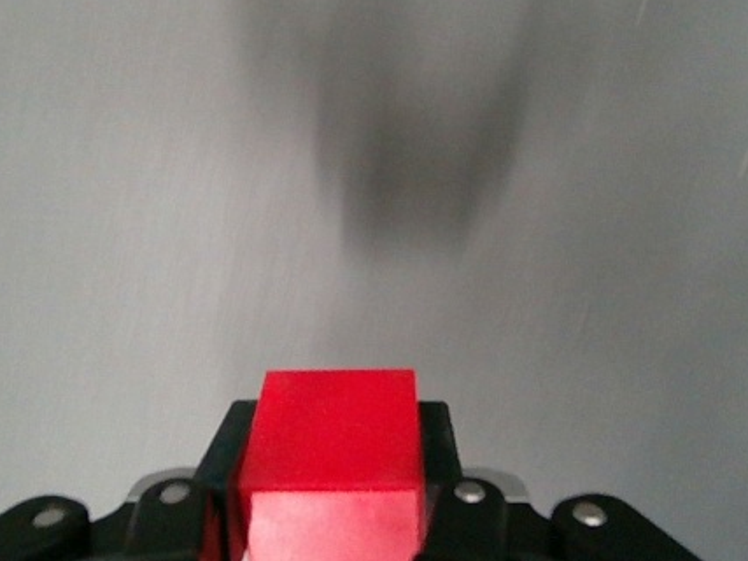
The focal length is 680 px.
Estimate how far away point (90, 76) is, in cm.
17.6
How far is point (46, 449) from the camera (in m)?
0.23
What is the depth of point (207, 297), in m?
0.20
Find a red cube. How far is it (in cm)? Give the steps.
Position in the image: (331, 472)
Edges: (240, 489), (423, 489)
Size in pixels = 423 - 240 = 183 px
True size: about 3.2 cm
Distance = focal length * true size / size in pixels = 680 * 3.2 / 183 = 11.9 cm
